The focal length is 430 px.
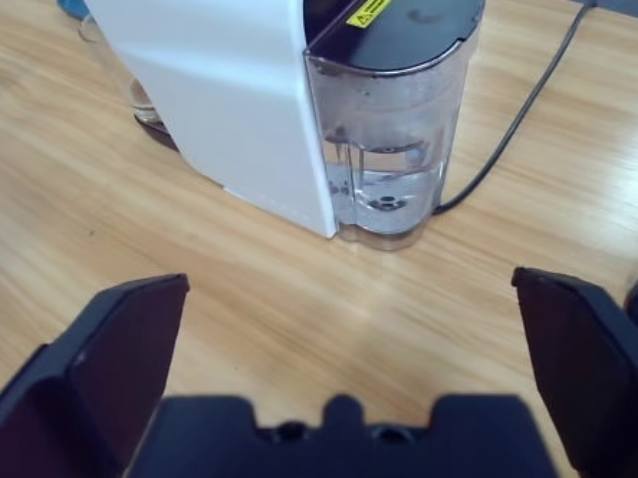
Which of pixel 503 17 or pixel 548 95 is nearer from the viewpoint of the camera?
pixel 548 95

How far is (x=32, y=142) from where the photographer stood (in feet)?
1.666

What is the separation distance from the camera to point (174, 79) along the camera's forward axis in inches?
12.98

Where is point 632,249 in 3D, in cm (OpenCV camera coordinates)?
(25.0, 0.7, 32.6)

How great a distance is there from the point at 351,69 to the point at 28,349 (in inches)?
13.20

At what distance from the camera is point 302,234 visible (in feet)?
1.253

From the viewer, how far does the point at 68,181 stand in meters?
0.463

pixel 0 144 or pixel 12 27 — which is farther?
pixel 12 27

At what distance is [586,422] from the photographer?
0.076m

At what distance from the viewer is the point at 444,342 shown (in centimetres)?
30.6

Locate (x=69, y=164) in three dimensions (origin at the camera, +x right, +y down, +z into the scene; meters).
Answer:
(-0.260, -0.076, 0.478)

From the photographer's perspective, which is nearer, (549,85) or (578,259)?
(578,259)

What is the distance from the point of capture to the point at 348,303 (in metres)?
0.336

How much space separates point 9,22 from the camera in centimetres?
67.2

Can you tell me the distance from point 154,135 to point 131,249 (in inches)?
5.18

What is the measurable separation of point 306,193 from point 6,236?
310 mm

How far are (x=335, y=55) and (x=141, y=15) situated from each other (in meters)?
0.144

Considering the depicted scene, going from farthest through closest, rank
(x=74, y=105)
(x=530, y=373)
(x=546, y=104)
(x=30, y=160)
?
(x=74, y=105) → (x=30, y=160) → (x=546, y=104) → (x=530, y=373)

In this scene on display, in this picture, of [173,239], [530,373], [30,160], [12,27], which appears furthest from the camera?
[12,27]

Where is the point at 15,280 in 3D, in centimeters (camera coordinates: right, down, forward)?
(-27.4, 3.9, 40.0)

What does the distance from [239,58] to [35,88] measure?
1.404 feet

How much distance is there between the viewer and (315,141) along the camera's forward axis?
0.285 meters

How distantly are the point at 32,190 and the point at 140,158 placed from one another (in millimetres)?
114
